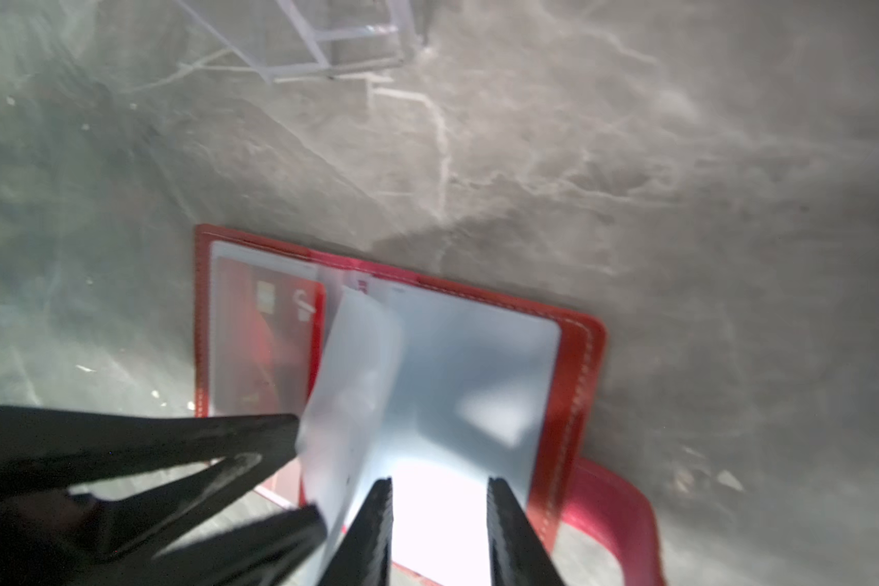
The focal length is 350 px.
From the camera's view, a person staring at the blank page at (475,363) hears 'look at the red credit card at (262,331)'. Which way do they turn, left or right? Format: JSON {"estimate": "left"}
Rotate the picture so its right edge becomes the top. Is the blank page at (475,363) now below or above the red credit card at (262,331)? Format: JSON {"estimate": "above"}
